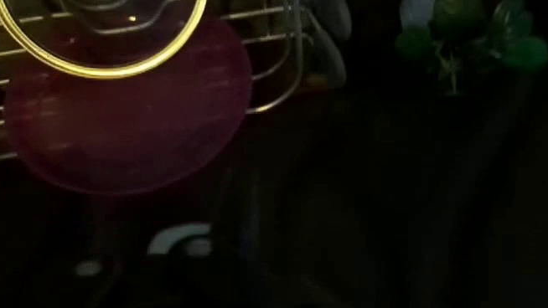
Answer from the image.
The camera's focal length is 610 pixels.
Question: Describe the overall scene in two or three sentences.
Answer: The photo is very dark, with most of the view close to black. At the upper left, a translucent dark pink round object and a shiny gold-colored ring sit by a metal wire rack. Some green leaves show at the upper right, and a pale curved shape is visible near the bottom.

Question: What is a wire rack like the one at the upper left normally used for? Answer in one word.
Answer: Holding

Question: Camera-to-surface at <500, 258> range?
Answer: Roughly 48.4 cm.

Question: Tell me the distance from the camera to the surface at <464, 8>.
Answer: Roughly 53.1 cm.

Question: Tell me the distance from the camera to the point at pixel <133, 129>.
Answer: Roughly 48.2 cm.

